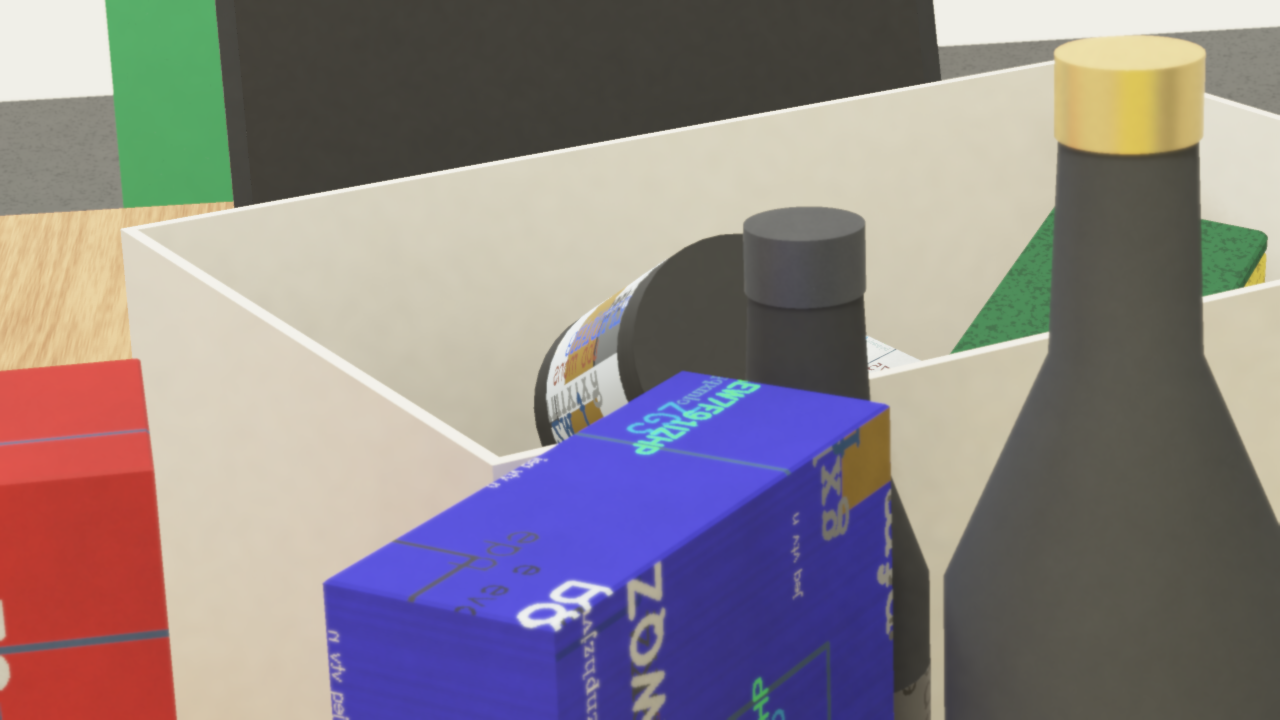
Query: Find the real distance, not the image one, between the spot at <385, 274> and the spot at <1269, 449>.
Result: Roughly 0.304 meters.
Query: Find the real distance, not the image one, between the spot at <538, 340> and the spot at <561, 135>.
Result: Roughly 0.476 meters.
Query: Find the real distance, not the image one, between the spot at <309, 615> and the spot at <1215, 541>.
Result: Roughly 0.362 meters.
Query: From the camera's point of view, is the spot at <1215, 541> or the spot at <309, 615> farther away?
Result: The spot at <309, 615>.
